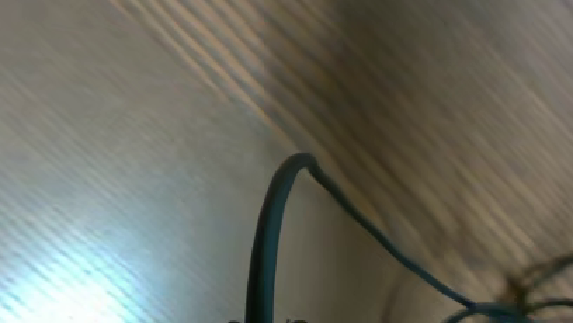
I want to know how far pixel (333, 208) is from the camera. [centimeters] 27.9
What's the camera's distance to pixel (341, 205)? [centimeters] 28.0
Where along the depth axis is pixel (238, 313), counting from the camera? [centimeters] 26.7
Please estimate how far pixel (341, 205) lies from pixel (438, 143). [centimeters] 7.4
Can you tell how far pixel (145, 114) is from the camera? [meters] 0.257
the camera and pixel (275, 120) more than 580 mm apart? No
